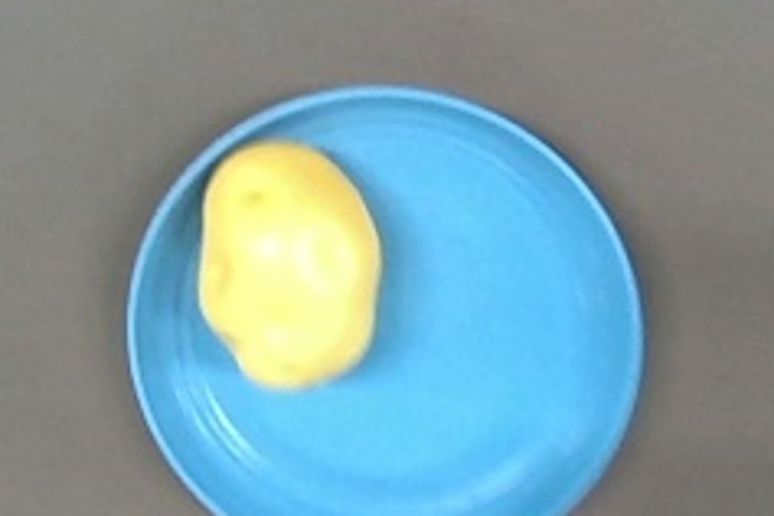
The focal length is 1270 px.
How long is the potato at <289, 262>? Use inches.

3.6 inches

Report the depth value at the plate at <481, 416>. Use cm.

51.8 centimeters

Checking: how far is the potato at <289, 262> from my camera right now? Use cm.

45.3 centimeters

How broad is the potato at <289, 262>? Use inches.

2.6 inches

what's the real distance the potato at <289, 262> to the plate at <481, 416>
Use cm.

11.3 centimeters

